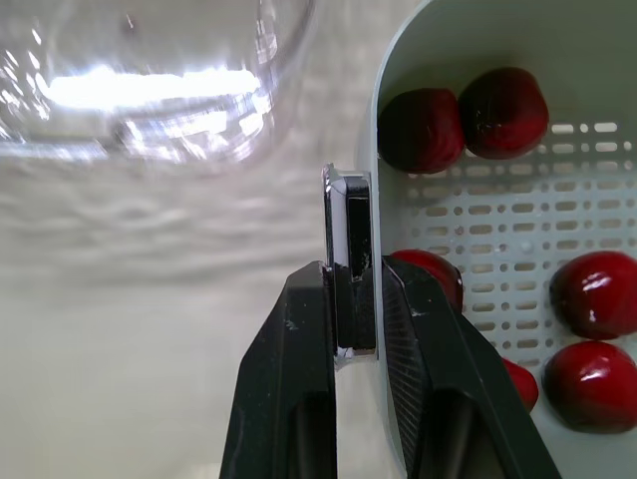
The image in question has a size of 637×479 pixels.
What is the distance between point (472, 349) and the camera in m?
0.063

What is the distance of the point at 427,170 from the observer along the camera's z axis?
142 millimetres

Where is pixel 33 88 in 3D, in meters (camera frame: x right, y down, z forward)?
(-0.110, -0.059, 0.151)

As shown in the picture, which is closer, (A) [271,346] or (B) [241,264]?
(A) [271,346]

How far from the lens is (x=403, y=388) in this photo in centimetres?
7.0

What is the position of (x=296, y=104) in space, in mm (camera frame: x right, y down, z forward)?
(-9, -54, 158)

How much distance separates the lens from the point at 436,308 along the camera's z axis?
7.1cm

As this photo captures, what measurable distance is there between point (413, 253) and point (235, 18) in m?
0.121

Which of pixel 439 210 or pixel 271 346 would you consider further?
pixel 439 210

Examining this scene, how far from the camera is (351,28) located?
16.1 cm

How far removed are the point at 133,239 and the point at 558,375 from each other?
164 millimetres

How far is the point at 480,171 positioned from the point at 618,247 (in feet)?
0.202

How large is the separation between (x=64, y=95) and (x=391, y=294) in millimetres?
150

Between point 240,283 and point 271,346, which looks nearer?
point 271,346

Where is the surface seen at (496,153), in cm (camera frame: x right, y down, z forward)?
(6.2, -3.0, 13.6)

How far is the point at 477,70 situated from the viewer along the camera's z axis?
12.5 centimetres

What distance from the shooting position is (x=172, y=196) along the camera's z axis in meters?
0.151

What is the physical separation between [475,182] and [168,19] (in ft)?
0.457

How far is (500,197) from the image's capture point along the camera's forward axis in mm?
150

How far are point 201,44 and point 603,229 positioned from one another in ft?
0.576

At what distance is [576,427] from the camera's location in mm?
140
